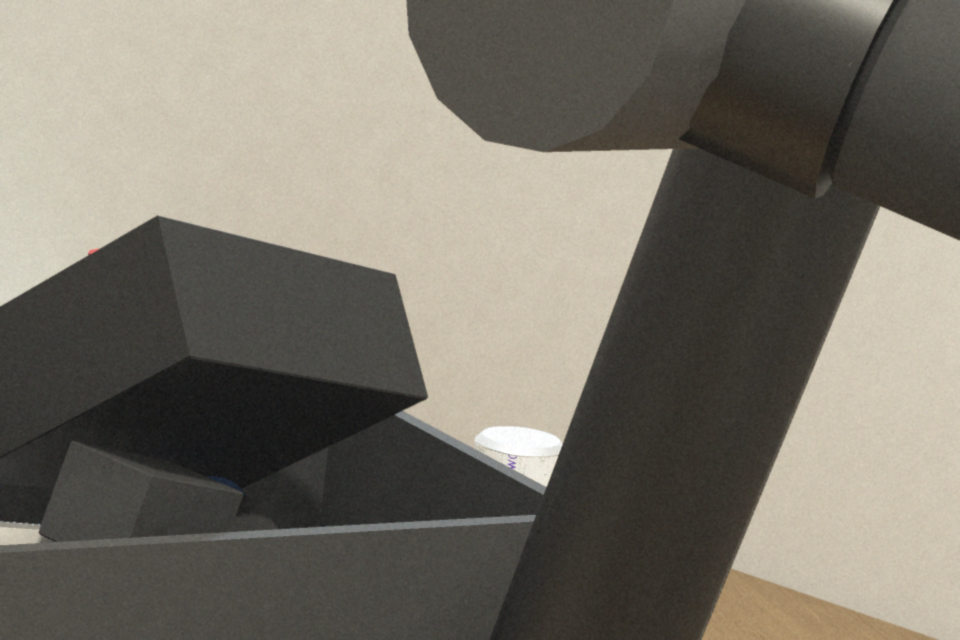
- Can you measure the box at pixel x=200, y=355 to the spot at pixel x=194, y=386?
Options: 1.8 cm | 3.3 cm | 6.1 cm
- 3.3 cm
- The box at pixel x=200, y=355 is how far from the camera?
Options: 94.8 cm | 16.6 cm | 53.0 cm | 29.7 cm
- 94.8 cm
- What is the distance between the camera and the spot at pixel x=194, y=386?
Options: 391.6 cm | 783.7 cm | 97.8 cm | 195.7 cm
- 97.8 cm
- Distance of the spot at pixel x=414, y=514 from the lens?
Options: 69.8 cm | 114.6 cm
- 114.6 cm
